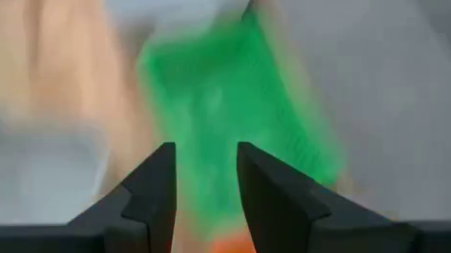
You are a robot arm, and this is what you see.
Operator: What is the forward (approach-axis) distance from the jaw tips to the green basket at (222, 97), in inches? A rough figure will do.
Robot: 8 inches
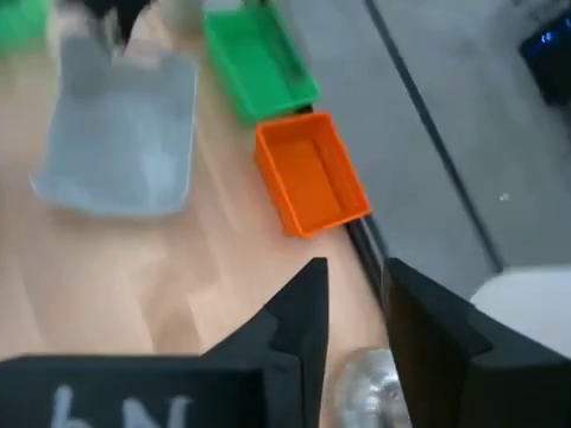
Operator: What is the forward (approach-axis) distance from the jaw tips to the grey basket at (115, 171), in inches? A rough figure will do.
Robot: 14 inches
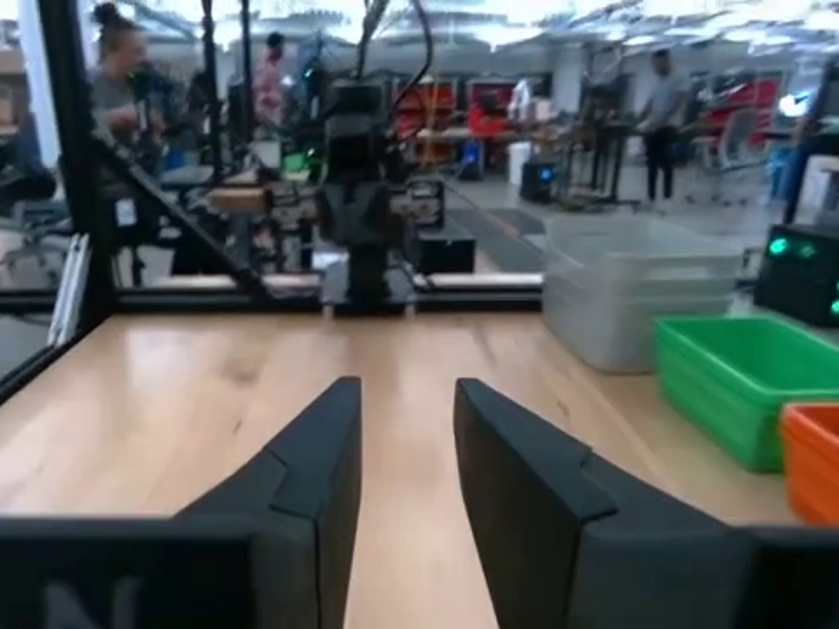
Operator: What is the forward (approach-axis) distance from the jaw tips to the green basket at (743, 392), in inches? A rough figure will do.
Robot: 10 inches
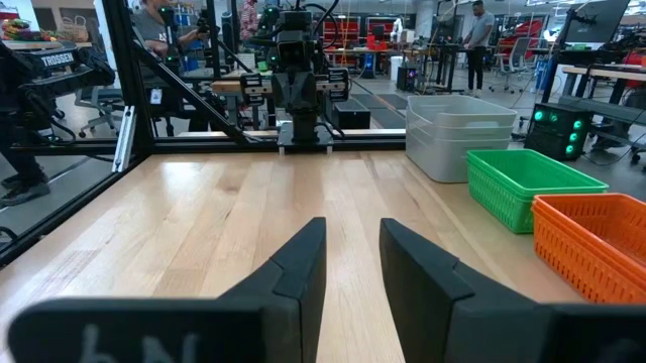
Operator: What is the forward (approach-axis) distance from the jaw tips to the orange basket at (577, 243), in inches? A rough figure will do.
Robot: 7 inches
